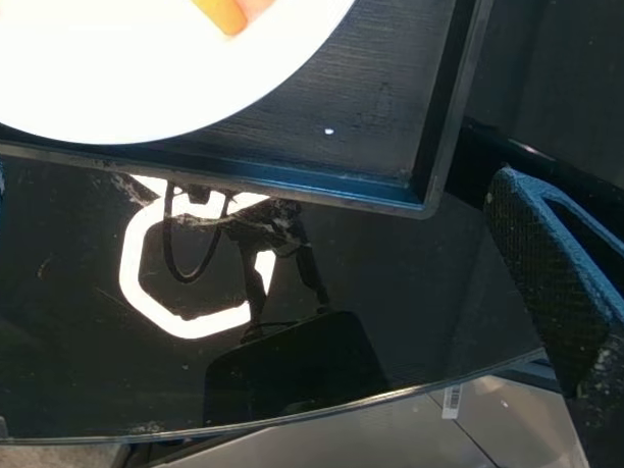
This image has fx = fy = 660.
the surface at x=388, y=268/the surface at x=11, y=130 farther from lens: the surface at x=388, y=268
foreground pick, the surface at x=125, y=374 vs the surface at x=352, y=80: the surface at x=352, y=80
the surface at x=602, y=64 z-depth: 7.8 inches
